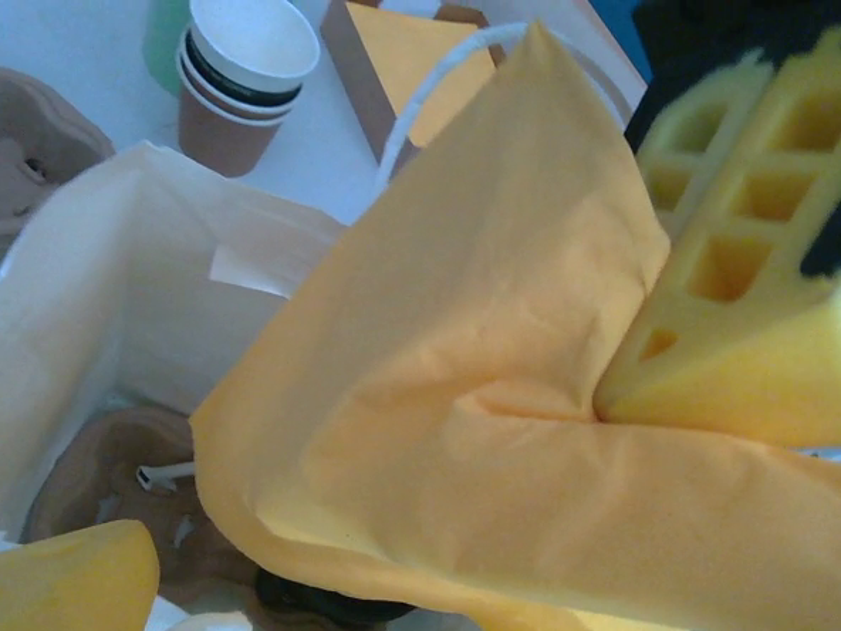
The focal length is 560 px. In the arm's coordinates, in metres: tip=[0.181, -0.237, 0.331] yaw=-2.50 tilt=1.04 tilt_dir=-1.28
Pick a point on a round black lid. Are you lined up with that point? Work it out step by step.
Round black lid: pixel (311, 604)
Where the gripper would land if lowered vertically: (433, 548)
Error right in the image ≈ 0.055 m, after correcting for the viewing angle (in raw pixels, the point is left of the landing spot)
Error up in the image ≈ 0.004 m
Image right, in the arm's axes = (cos(yaw), sin(yaw)) = (cos(-2.50), sin(-2.50)) = (-0.801, -0.598)
Image up, in the arm's axes = (-sin(yaw), cos(yaw)) = (0.598, -0.801)
Move = error right × image right + error up × image up = 0.055 × (-0.801, -0.598) + 0.004 × (0.598, -0.801) = (-0.042, -0.036) m
Goal = tip + move = (0.181, -0.237) + (-0.042, -0.036) = (0.139, -0.273) m
Length of the move = √((-0.042)² + (-0.036)²) = 0.055 m
Lined up (within 0.02 m)? 0.055 ≥ 0.02, so no
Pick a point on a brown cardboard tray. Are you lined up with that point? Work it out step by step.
Brown cardboard tray: pixel (97, 482)
Where the gripper would land if lowered vertically: (433, 548)
Error right in the image ≈ -0.056 m
Error up in the image ≈ 0.067 m
Image right, in the arm's axes = (cos(yaw), sin(yaw)) = (cos(-2.50), sin(-2.50)) = (-0.801, -0.598)
Image up, in the arm's axes = (-sin(yaw), cos(yaw)) = (0.598, -0.801)
Move = error right × image right + error up × image up = -0.056 × (-0.801, -0.598) + 0.067 × (0.598, -0.801) = (0.085, -0.020) m
Goal = tip + move = (0.181, -0.237) + (0.085, -0.020) = (0.266, -0.257) m
Length of the move = √(0.085² + (-0.020)²) = 0.087 m
Lined up (within 0.02 m)? 0.087 ≥ 0.02, so no
